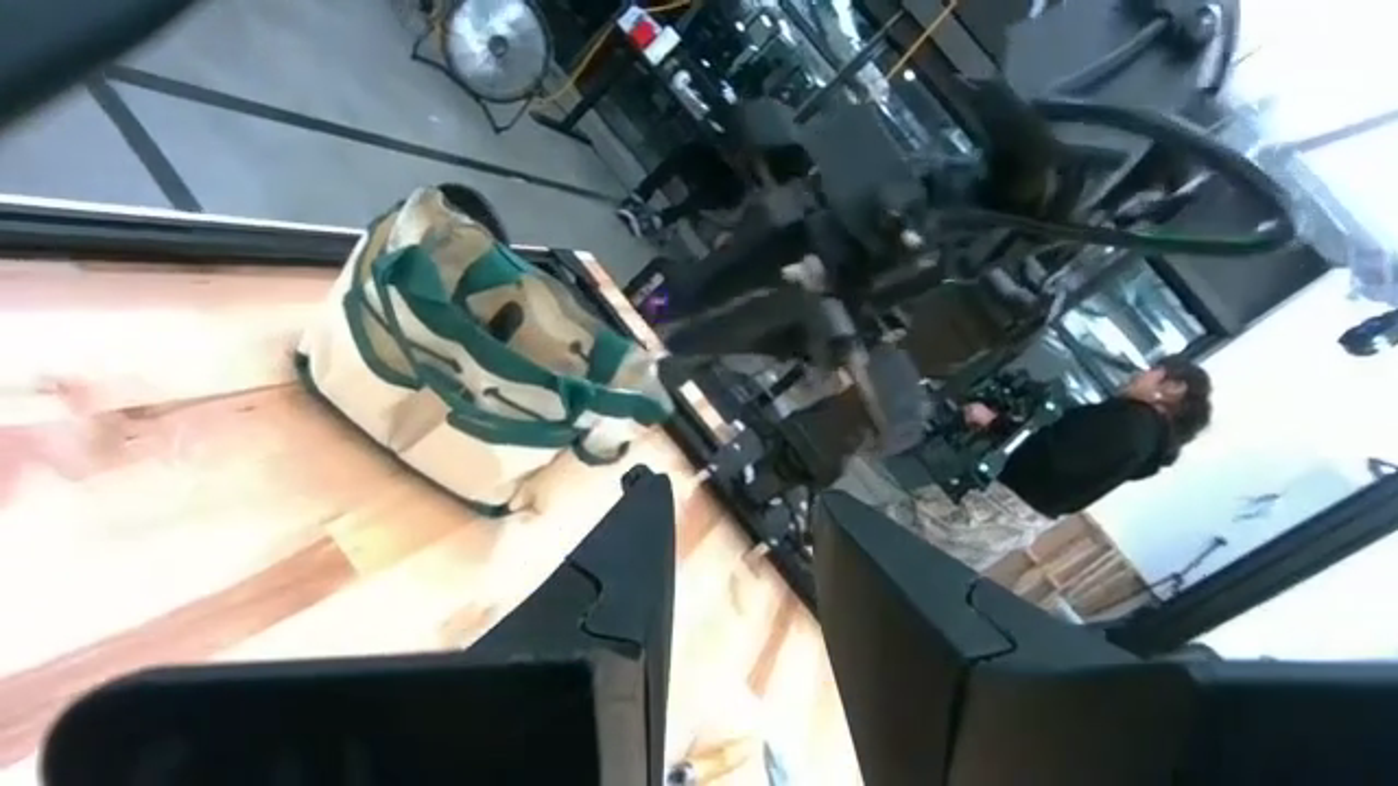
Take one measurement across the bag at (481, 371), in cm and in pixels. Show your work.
True span: about 14.4 cm
Endpoints: (410, 465), (551, 279)
Span in the image = sqrt((551 - 410)^2 + (465 - 279)^2) = 233 px
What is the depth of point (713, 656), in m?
0.60
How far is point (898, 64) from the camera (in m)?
4.33
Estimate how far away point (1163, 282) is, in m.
4.26
